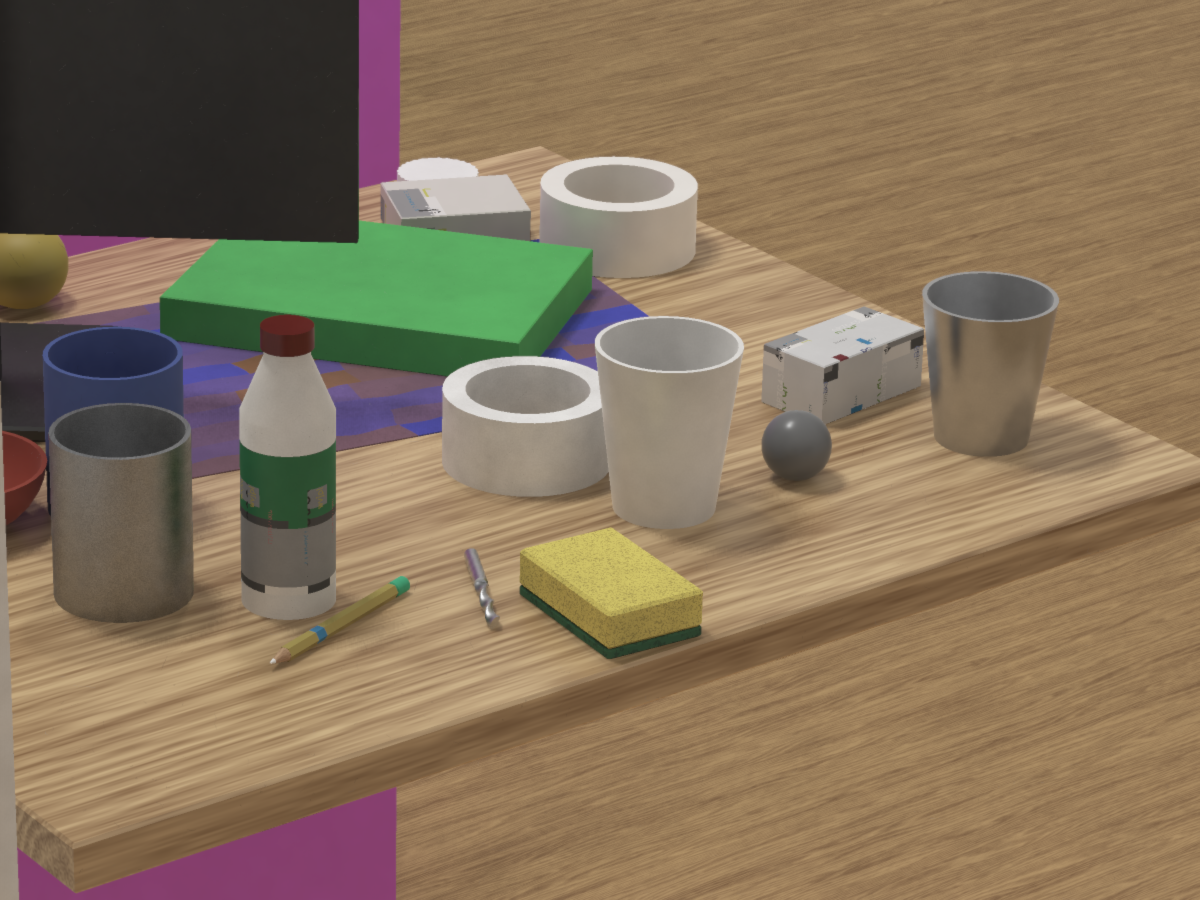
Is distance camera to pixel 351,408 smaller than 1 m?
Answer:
No
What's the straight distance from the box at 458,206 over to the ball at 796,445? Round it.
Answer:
About 0.5 m.
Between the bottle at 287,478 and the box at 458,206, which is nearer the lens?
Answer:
The bottle is the nearer one.
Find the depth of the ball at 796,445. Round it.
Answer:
Approximately 2.5 m.
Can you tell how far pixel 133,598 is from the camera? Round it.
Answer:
I'd estimate 2.4 m.
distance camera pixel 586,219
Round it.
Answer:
About 2.9 m.
